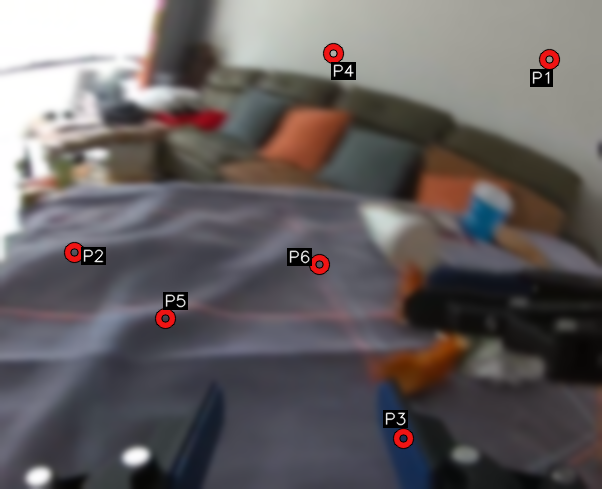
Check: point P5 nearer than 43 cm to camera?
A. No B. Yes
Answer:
B
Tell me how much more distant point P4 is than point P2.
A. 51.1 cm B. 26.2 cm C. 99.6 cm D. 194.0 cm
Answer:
D
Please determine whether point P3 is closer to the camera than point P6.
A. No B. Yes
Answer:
B
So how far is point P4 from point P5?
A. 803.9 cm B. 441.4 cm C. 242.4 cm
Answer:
C
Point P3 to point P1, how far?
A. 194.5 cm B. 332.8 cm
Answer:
A
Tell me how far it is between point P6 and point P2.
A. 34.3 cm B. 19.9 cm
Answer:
B
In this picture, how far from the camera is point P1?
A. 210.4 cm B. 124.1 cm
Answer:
B
